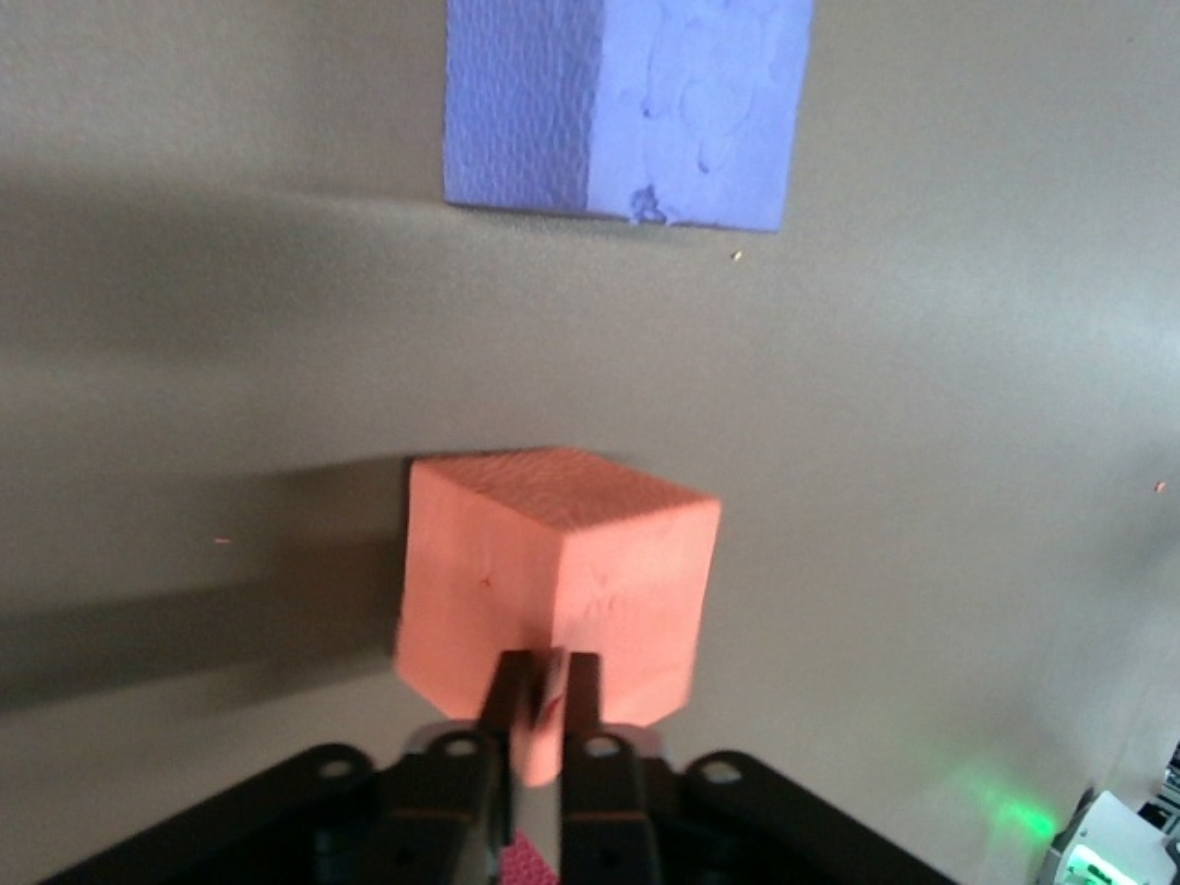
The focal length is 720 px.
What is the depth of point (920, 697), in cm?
48.3
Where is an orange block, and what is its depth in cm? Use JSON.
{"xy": [542, 548], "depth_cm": 15.9}
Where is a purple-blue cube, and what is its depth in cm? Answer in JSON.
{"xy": [620, 109], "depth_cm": 13.8}
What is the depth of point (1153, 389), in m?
0.609
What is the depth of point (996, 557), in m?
0.494
